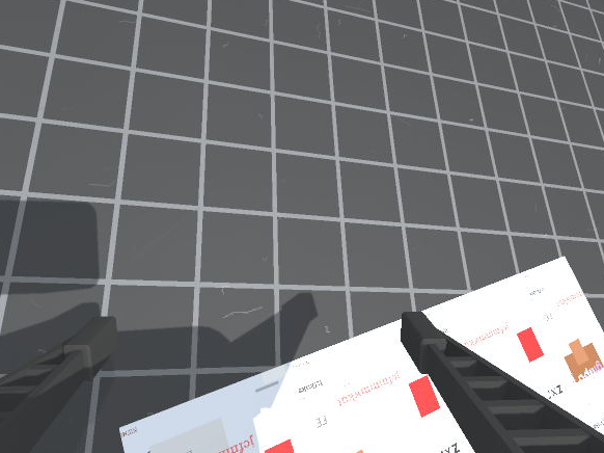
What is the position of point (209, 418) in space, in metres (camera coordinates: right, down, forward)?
(-0.030, 0.062, 0.133)

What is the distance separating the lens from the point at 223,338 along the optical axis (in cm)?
14.3

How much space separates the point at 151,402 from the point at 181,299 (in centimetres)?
3.4

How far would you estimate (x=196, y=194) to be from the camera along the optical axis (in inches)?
6.22

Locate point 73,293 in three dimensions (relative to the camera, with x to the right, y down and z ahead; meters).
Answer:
(-0.075, 0.022, 0.133)

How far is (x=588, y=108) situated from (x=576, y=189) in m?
0.065

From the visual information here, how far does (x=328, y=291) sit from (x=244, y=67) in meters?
0.106

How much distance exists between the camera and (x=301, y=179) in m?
0.175

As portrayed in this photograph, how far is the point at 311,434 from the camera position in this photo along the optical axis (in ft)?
0.465

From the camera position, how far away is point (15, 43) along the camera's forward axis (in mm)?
155

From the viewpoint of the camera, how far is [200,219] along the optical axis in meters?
0.155

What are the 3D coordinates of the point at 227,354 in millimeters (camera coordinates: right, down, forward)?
(-26, 44, 142)

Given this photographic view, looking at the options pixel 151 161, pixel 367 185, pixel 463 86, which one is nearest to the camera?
pixel 151 161

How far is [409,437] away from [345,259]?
70mm

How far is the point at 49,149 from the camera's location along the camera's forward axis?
14.6 cm

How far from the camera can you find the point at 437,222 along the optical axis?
190 millimetres

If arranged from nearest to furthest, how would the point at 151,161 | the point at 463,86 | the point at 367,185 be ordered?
the point at 151,161, the point at 367,185, the point at 463,86

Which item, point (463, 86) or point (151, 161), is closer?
point (151, 161)

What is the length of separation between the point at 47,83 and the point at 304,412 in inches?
6.05

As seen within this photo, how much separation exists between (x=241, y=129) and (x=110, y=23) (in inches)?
2.75

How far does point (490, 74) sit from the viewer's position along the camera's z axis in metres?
0.239
